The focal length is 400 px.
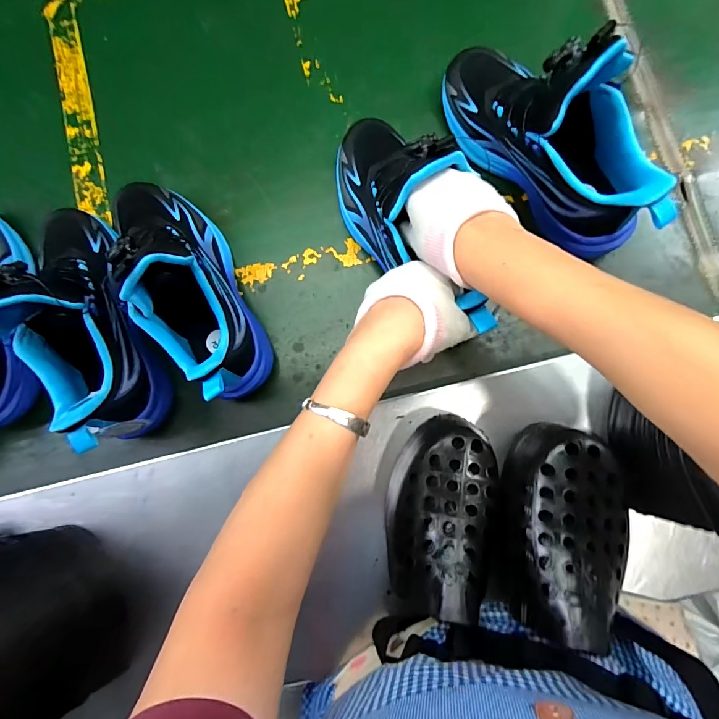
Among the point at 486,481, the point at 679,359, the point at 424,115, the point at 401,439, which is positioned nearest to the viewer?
the point at 679,359

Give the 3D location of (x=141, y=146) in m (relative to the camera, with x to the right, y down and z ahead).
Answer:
(-0.261, -0.256, 0.479)

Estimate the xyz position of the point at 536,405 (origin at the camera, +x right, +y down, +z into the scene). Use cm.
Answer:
(17.3, 4.5, 39.0)

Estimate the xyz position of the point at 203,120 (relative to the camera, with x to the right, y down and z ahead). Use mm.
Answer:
(-188, -288, 481)

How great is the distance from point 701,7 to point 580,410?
50.3 centimetres

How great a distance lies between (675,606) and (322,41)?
27.45 inches

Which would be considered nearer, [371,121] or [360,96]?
[371,121]

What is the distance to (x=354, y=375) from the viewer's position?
270 millimetres

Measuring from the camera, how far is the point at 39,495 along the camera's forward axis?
0.426 metres

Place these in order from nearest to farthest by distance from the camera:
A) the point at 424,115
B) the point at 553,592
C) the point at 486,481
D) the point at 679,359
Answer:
the point at 679,359 → the point at 553,592 → the point at 486,481 → the point at 424,115

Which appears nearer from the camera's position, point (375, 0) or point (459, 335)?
point (459, 335)

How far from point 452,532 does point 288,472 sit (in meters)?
0.144

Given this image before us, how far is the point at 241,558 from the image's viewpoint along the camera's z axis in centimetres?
23.9

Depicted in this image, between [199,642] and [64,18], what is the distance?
71.4cm

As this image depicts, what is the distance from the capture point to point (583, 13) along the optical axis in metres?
0.453

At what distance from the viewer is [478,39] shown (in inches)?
18.61

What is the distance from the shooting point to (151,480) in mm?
406

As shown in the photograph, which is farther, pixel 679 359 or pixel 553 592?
pixel 553 592

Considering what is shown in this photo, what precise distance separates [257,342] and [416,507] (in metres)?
0.219

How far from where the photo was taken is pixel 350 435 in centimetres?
27.1

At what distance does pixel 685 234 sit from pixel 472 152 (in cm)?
23.9

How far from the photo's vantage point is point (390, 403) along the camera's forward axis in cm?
39.3

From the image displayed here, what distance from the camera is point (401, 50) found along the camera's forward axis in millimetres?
479
